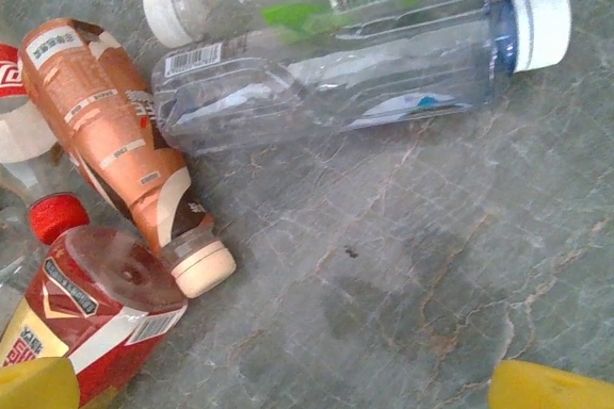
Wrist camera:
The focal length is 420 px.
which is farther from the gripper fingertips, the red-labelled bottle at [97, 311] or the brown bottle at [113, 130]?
The brown bottle.
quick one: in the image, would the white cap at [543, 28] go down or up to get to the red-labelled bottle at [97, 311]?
Down.
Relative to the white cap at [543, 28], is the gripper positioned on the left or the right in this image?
Left.
